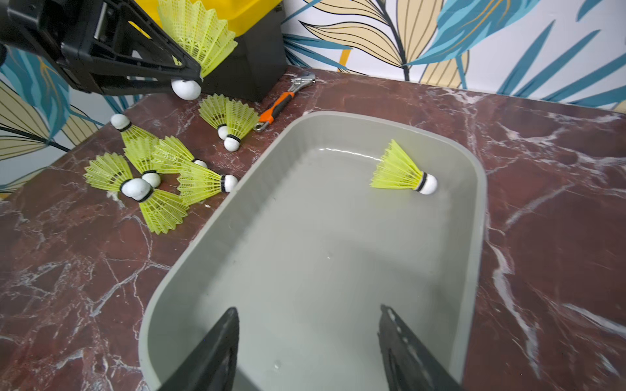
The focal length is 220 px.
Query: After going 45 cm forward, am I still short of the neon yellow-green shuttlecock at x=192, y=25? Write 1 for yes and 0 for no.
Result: 0
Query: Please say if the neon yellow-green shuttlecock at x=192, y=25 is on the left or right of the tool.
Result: left
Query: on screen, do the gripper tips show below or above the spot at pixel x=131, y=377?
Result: above
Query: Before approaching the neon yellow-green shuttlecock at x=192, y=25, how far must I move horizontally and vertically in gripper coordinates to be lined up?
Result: 11.2 cm to the left and 12.8 cm up
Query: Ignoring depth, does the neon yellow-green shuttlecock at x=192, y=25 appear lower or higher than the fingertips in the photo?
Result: higher
